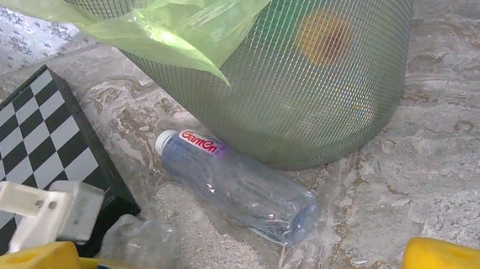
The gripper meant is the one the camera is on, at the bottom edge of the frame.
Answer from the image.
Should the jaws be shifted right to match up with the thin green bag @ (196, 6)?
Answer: no
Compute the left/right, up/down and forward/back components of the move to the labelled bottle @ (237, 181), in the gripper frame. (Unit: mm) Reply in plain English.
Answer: The hand-frame displacement from the fingertips to the labelled bottle @ (237, 181) is 1 millimetre left, 84 millimetres down and 165 millimetres forward.
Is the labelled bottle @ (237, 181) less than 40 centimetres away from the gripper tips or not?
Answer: yes
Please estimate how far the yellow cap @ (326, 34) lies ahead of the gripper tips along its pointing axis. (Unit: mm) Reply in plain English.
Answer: Depth-wise, along the approach, the yellow cap @ (326, 34) lies in front of the fingers by 114 millimetres.
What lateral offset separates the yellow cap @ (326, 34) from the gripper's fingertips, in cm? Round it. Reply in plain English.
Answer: To line the gripper up with the yellow cap @ (326, 34), it needs to move 5 centimetres right.
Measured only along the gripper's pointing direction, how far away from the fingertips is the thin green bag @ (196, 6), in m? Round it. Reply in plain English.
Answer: The approach depth from the fingertips to the thin green bag @ (196, 6) is about 0.07 metres.
